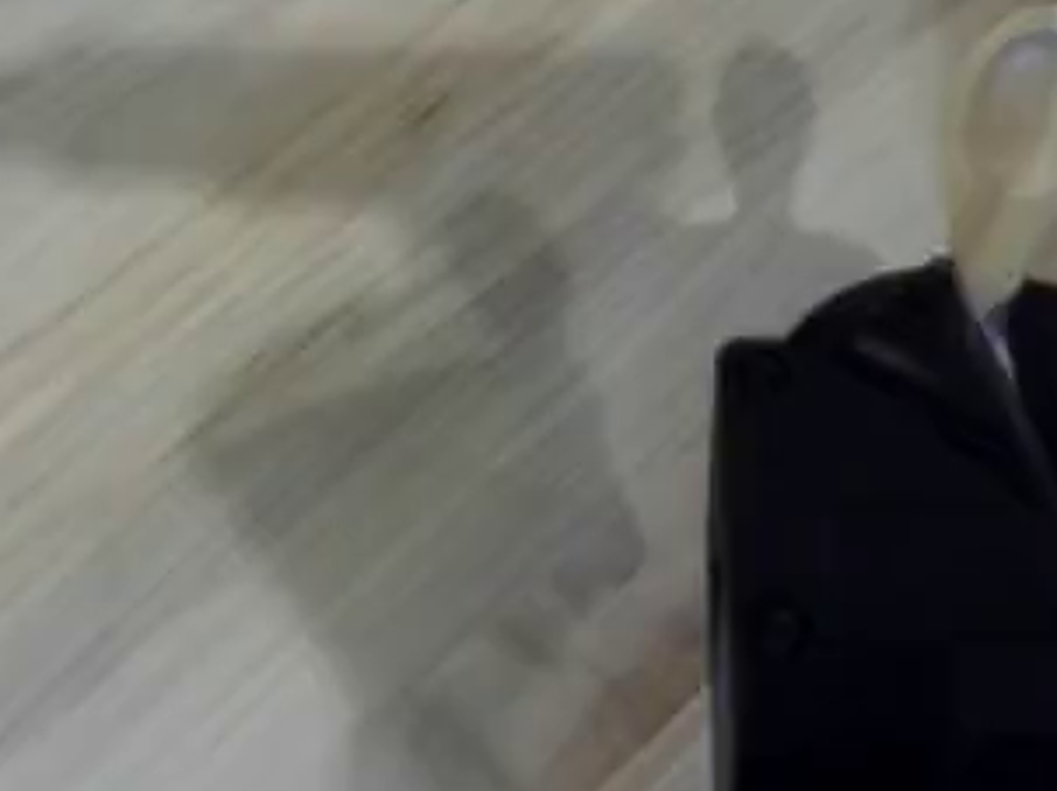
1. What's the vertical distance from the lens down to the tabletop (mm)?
294mm.
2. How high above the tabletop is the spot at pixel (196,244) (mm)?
0mm.
